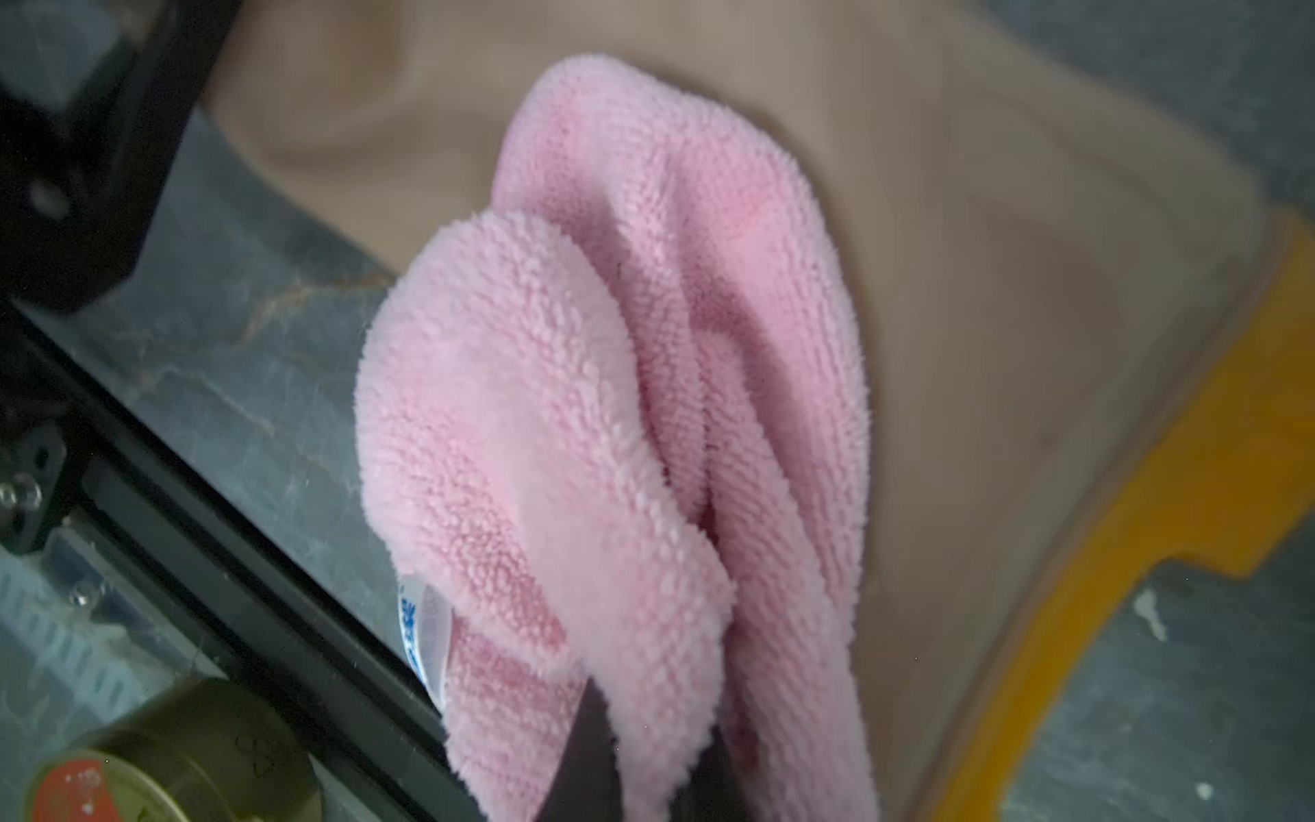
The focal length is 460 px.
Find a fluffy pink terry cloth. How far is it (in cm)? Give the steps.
Position in the image: (555, 355)
Edges: (604, 57), (620, 773)
Apparent span = sqrt((620 - 604)**2 + (773 - 57)**2) = 716 px
Real span ~ 12.7 cm
Distance from the camera = focal length * real span / apparent span = 460 * 12.7 / 716 = 8.2 cm
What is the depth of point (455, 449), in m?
0.088
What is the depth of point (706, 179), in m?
0.100
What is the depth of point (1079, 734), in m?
0.145
